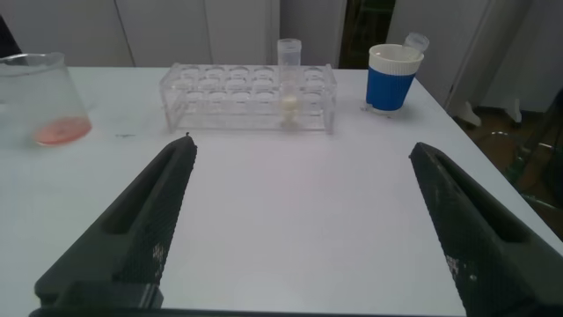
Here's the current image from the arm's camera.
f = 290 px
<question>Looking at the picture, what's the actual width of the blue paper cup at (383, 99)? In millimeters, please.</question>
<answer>65</answer>
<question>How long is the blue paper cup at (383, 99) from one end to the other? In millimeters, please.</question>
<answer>104</answer>
